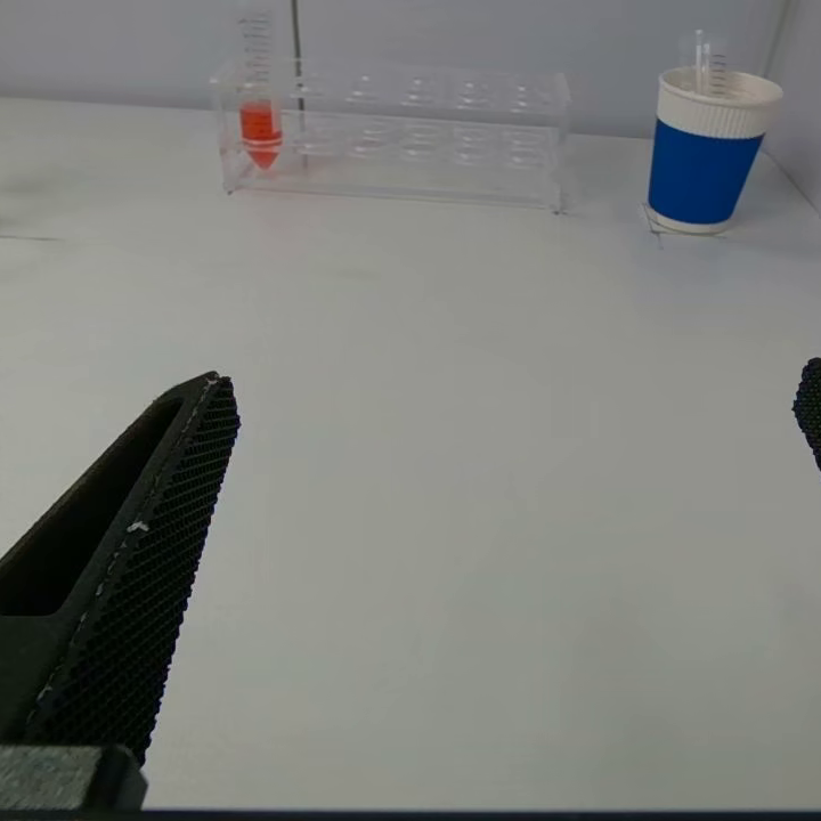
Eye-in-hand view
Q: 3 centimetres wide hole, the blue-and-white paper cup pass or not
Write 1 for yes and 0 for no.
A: 0
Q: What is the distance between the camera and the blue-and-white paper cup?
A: 45.3 centimetres
